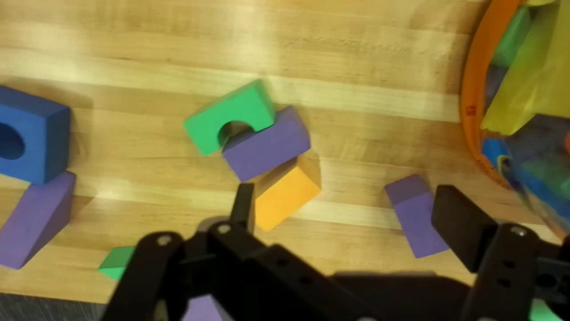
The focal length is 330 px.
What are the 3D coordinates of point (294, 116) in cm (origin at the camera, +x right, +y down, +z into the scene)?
(0.8, -4.2, 31.0)

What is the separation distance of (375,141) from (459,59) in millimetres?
108

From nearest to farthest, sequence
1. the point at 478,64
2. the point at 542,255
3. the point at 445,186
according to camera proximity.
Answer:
the point at 542,255 < the point at 445,186 < the point at 478,64

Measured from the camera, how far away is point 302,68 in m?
0.313

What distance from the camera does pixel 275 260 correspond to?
0.298ft

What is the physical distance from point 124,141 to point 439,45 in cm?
33.1

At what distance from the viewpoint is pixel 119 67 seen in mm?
320

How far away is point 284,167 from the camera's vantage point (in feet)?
1.108

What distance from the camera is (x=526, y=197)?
26.4cm

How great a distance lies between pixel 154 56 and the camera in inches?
12.36

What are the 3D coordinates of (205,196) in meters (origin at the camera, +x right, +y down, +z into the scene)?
(-0.092, 0.041, 0.379)

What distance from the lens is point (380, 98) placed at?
323 millimetres

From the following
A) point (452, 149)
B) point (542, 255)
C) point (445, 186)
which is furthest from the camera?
point (452, 149)

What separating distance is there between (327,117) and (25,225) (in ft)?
1.074

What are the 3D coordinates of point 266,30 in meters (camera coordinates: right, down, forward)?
(-0.017, -0.120, 0.300)

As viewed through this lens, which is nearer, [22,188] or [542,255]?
[542,255]

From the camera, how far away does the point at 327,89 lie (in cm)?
32.1

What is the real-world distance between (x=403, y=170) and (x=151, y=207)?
0.294 m

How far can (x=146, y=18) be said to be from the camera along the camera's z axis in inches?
11.80

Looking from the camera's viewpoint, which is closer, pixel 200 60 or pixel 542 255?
pixel 542 255

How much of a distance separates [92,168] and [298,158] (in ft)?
0.765

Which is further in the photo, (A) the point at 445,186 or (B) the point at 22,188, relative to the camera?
(B) the point at 22,188
